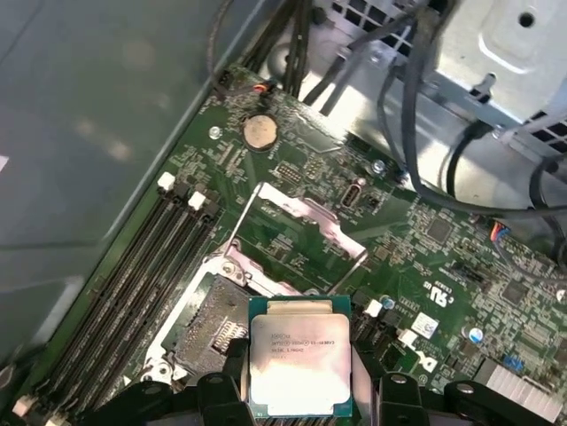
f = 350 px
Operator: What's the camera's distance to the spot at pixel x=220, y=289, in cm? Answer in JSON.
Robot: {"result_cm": 20.6}
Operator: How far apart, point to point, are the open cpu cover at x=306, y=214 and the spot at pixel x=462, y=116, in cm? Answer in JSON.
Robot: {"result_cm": 12.2}
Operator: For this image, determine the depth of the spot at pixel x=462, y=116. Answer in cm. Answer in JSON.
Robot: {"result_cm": 22.8}
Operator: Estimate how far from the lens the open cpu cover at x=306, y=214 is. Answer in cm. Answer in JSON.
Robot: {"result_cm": 21.2}
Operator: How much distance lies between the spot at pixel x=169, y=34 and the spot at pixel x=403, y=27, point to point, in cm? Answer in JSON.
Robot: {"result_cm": 13.0}
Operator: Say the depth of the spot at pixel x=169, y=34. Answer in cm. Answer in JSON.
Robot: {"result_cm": 14.9}
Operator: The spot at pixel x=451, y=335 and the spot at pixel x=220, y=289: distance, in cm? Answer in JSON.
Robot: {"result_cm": 14.1}
